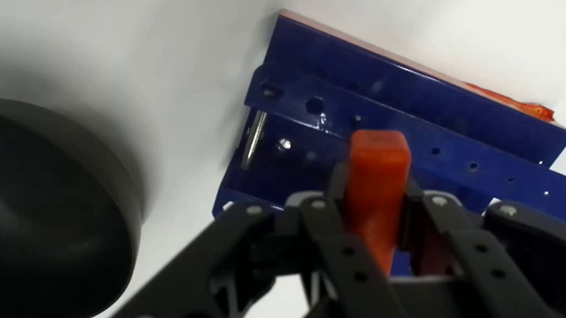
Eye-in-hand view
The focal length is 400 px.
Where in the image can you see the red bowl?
No red bowl visible.
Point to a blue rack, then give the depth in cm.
[424, 131], 23.3 cm
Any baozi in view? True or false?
False.
